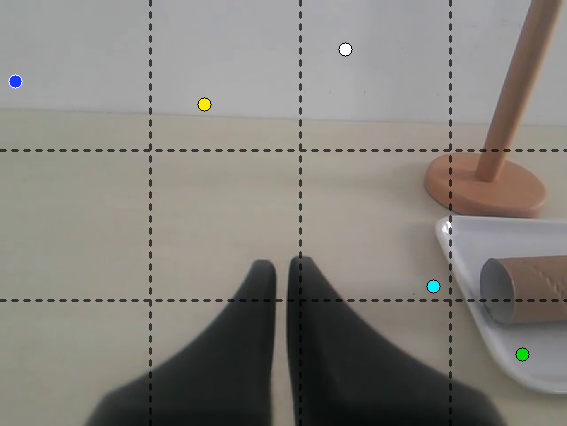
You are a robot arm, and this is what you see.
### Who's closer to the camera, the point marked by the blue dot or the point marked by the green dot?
The point marked by the green dot

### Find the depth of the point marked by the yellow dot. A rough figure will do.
26 in

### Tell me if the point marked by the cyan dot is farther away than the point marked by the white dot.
No

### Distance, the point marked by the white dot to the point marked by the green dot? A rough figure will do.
18 in

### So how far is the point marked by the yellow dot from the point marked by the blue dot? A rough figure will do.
11 in

